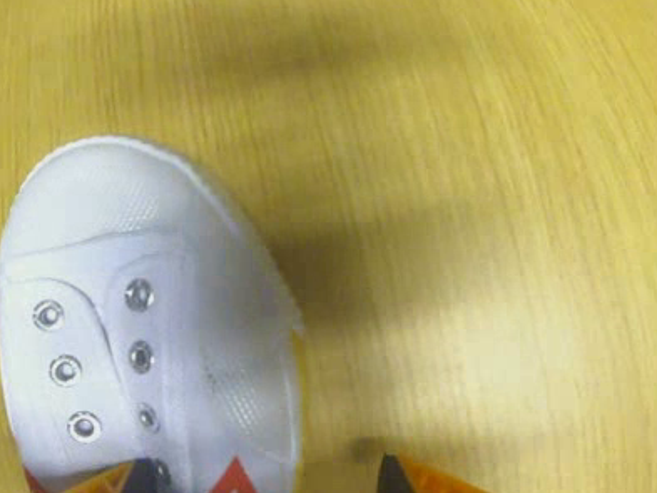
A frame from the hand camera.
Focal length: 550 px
1. Check which of the white shoe seen at (152, 335) and the surface at (597, 32) is farther from the camera.
A. the surface at (597, 32)
B. the white shoe seen at (152, 335)
A
2. What depth would a depth sensor at the camera report for the surface at (355, 450)?
A. 73 mm
B. 165 mm
C. 110 mm
B
3. What is the distance between the camera and the surface at (397, 445)?
A. 342 mm
B. 165 mm
C. 710 mm
B
4. Find the distance between the surface at (592, 405) and the camera.
A. 39 mm
B. 79 mm
C. 162 mm
C
5. Does the camera see the surface at (271, 196) at a greater distance than the surface at (22, 321)?
A. Yes
B. No
A
6. Is it more than 130 mm from the camera to the surface at (408, 17)?
A. No
B. Yes
B
